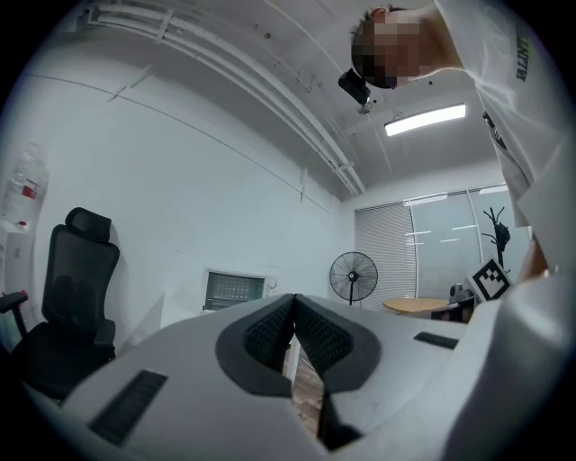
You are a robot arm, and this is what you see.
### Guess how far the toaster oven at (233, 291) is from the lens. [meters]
0.87 metres

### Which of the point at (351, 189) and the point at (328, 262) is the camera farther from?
The point at (351, 189)

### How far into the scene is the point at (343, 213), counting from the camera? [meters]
2.77 metres

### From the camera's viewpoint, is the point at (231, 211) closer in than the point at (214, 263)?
No

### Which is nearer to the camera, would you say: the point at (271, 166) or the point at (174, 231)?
The point at (174, 231)

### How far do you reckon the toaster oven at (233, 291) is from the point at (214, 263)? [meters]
0.32 metres

